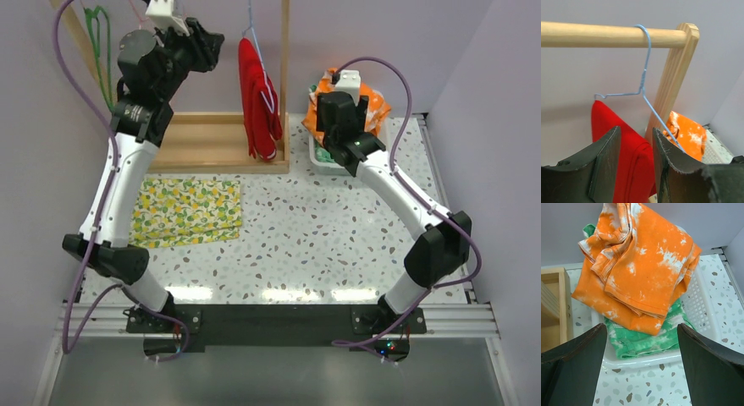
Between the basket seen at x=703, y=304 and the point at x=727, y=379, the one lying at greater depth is the basket seen at x=703, y=304.
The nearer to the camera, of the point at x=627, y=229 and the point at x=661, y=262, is the point at x=627, y=229.
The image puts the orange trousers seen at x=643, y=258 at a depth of 14.7 in.
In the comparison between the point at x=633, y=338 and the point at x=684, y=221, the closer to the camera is the point at x=633, y=338.
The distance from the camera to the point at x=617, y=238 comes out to 12.8 in.
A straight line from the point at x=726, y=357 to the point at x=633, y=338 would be 12.2 in long.
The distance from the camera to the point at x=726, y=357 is 2.8 in.
